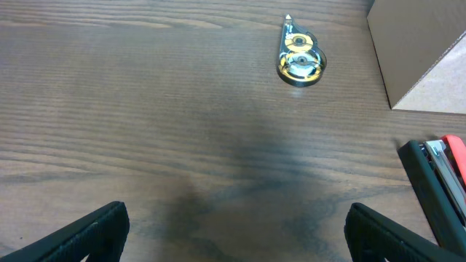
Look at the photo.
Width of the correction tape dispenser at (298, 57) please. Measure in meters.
approximately 0.044 m

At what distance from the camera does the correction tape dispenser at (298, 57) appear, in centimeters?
approximately 23.2 cm

